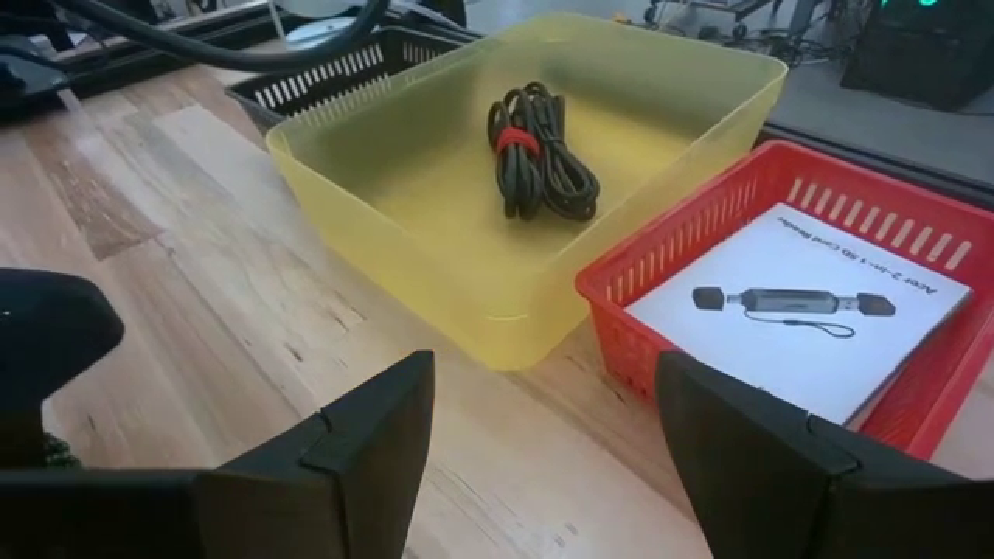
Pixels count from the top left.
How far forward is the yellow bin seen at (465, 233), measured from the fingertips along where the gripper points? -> approximately 200 millimetres
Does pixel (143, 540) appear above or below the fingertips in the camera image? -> below
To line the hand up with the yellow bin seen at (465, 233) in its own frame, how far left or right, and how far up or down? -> left 32 millimetres, down 24 millimetres
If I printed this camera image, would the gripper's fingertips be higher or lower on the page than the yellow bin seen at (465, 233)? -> lower
